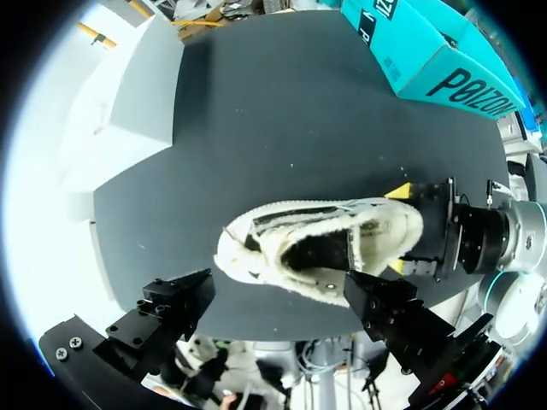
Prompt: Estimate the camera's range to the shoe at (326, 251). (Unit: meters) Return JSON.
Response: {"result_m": 0.175}

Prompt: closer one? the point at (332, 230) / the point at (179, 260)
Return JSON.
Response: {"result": "point at (332, 230)"}

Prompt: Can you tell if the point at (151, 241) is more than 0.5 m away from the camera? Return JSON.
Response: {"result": false}

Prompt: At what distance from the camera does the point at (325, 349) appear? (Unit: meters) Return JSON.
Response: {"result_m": 0.778}

